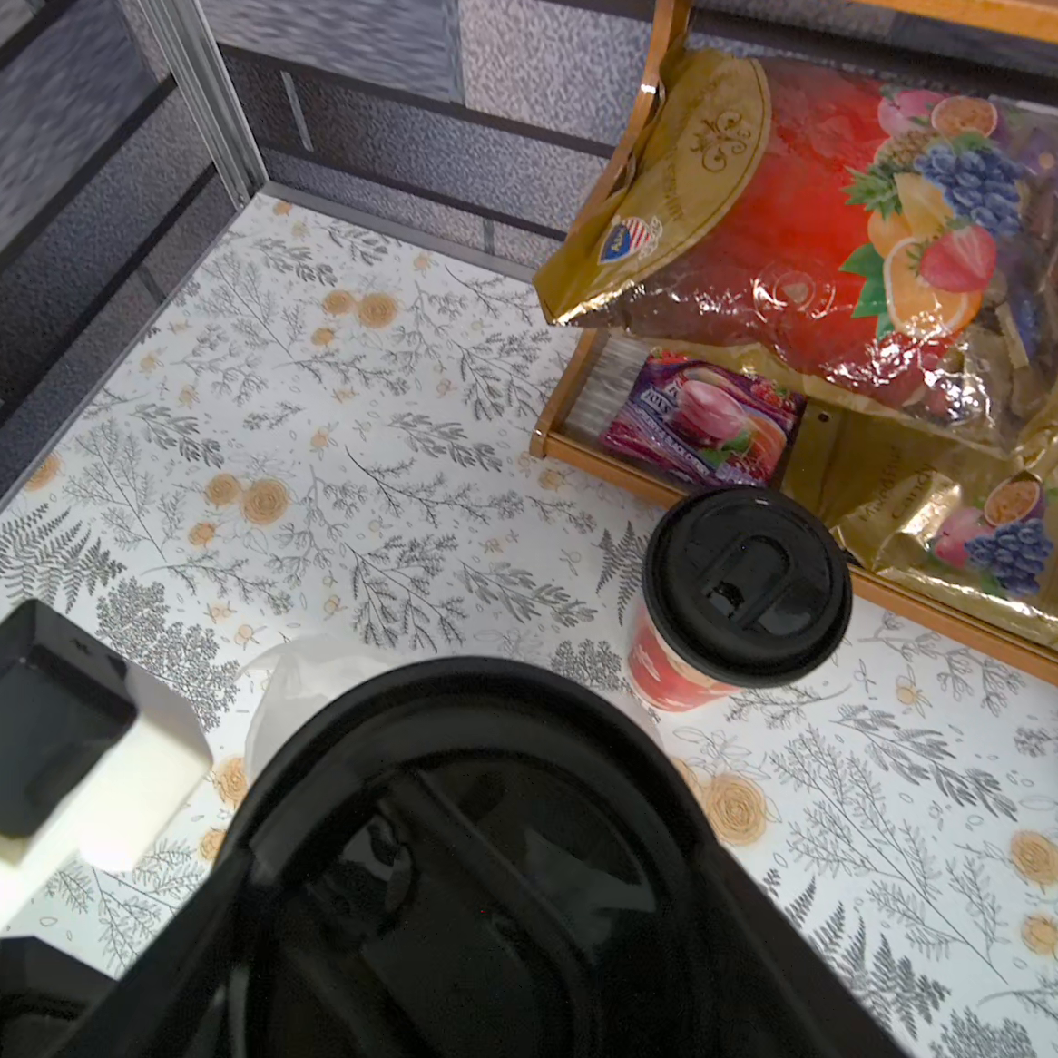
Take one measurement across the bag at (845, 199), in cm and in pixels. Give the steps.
True size: about 16.0 cm
Edges: (798, 389), (875, 81)
Apparent size = sqrt((875 - 798)^2 + (389 - 81)^2) = 317 px
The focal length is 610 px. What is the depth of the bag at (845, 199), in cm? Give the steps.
Depth = focal length * true size / apparent size = 610 * 16.0 / 317 = 30.8 cm
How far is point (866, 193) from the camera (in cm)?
29.3
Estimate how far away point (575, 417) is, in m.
0.497
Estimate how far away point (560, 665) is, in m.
0.435
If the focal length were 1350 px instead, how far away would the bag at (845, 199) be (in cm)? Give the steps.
Depth = focal length * true size / apparent size = 1350 * 16.0 / 317 = 68.1 cm
